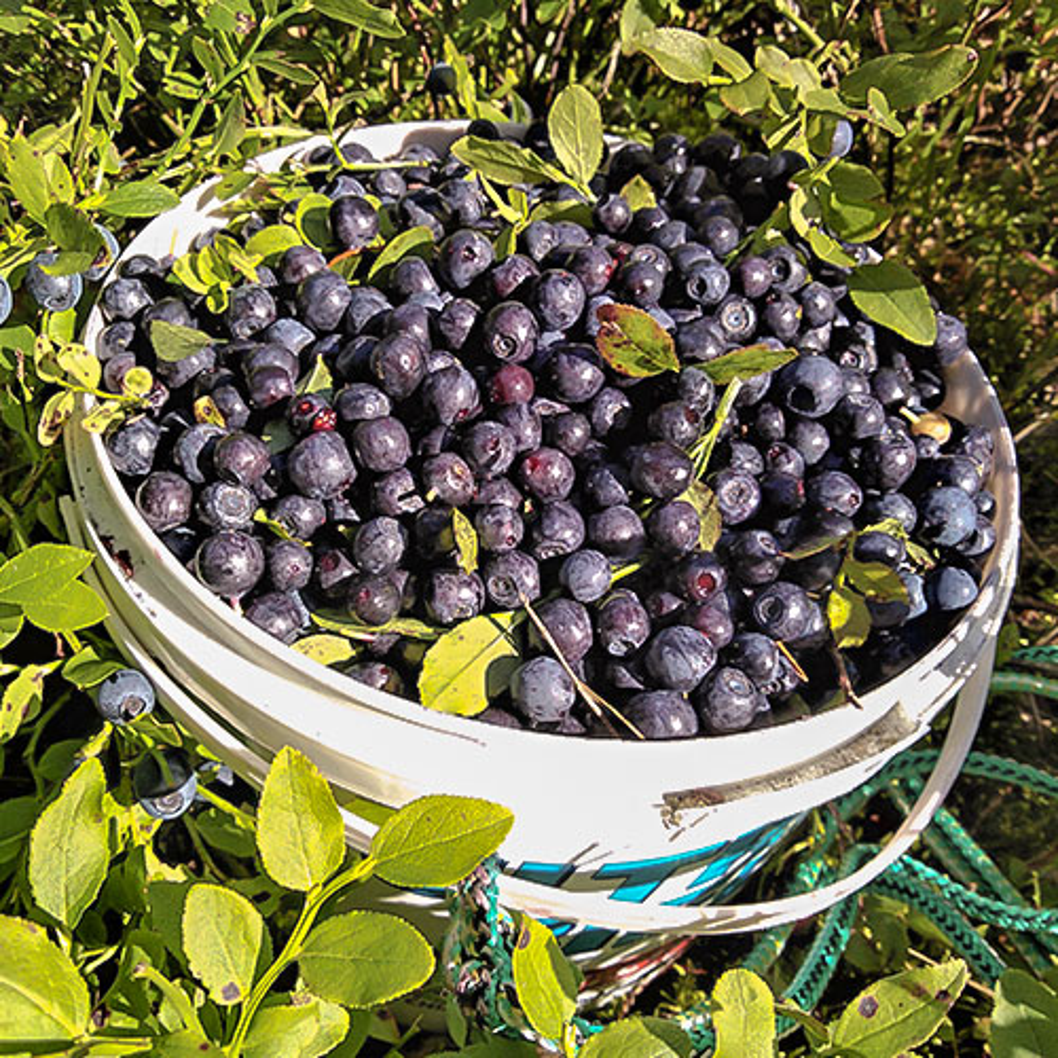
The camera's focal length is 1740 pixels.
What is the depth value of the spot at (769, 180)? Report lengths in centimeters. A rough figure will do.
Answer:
34 centimeters.
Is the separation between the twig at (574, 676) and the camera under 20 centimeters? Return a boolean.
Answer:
False
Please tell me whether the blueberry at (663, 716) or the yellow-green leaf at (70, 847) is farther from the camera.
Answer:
The blueberry.
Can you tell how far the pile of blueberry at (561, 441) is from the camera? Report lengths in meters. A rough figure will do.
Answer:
0.29 meters.
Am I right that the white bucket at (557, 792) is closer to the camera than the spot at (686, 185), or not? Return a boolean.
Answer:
True
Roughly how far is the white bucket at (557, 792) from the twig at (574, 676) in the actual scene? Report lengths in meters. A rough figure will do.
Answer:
0.02 meters.
